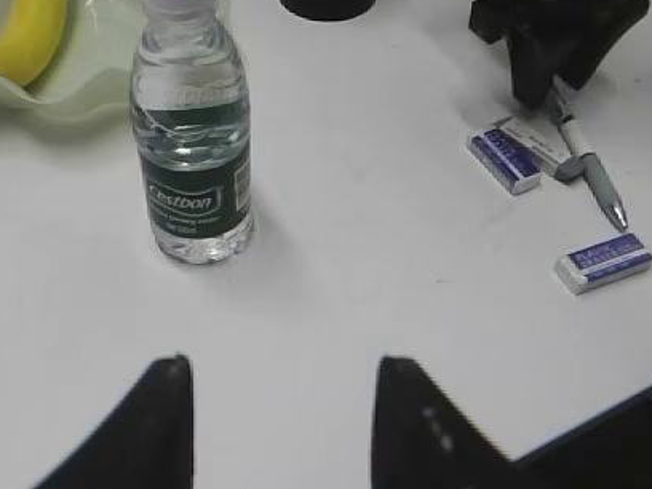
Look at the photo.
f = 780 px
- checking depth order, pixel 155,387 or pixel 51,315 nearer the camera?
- In the depth comparison of pixel 155,387 and pixel 51,315, the closer one is pixel 155,387.
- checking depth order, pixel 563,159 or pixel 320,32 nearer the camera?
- In the depth comparison of pixel 563,159 and pixel 320,32, the closer one is pixel 563,159.
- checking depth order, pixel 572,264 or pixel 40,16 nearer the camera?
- In the depth comparison of pixel 572,264 and pixel 40,16, the closer one is pixel 572,264.
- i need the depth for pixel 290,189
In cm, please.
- In camera coordinates, pixel 290,189 has a depth of 47.3 centimetres.
